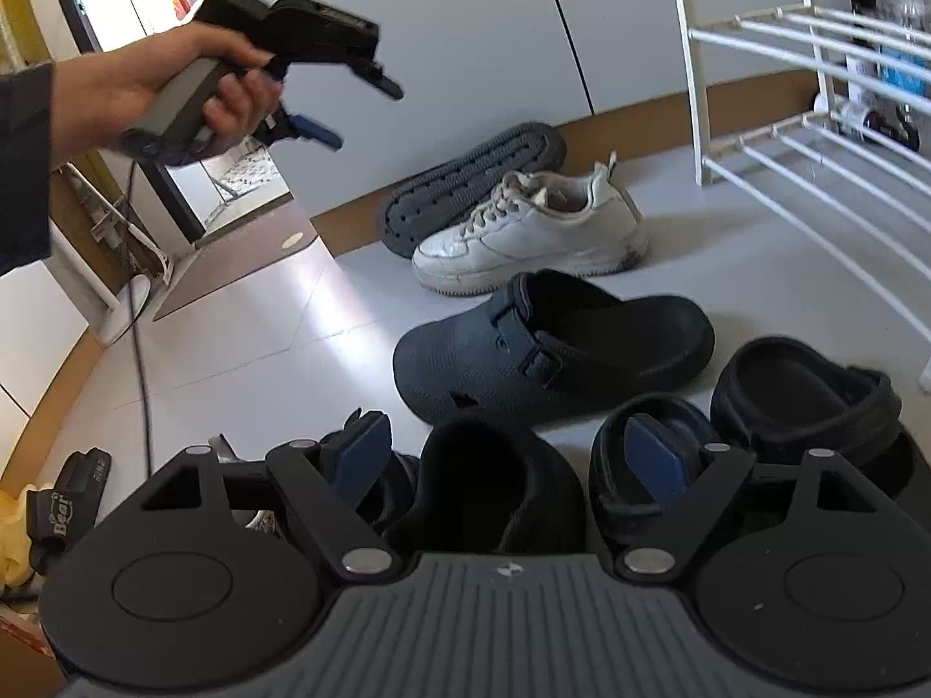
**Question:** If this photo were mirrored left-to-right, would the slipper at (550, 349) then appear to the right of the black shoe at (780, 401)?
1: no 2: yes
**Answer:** 2: yes

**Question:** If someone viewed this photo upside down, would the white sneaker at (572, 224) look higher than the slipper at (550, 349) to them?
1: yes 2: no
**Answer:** 2: no

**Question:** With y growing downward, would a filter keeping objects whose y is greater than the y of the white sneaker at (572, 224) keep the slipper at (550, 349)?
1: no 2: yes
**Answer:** 2: yes

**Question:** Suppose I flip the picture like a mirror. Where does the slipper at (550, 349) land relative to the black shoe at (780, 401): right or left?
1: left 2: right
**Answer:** 2: right

